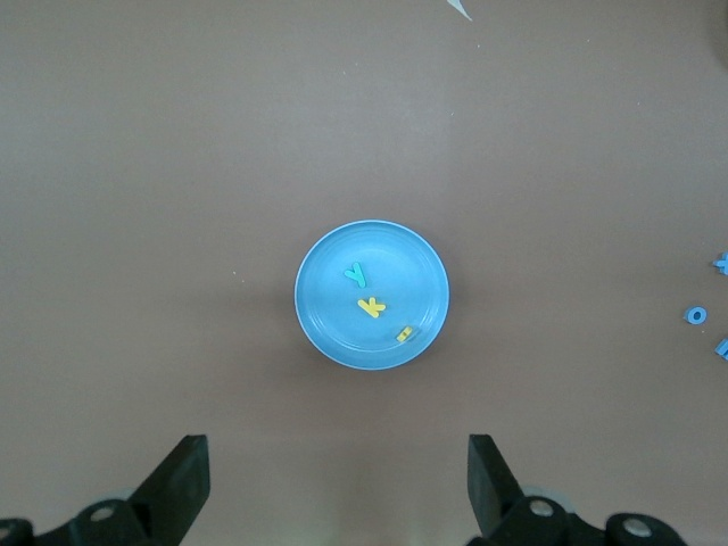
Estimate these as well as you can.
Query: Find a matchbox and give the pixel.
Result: I can't find the matchbox in this picture.
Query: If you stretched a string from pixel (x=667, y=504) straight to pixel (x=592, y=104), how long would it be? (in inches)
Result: The segment joining pixel (x=667, y=504) and pixel (x=592, y=104) has a length of 23.3 in.
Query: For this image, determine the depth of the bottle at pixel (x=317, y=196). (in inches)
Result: I can't tell, because I don't see any bottle.
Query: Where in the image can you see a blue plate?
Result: (x=337, y=325)
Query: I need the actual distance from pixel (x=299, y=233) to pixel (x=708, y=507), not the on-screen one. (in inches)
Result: The 3D distance between pixel (x=299, y=233) and pixel (x=708, y=507) comes to 28.6 in.
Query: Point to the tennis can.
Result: I don't see any tennis can in this image.
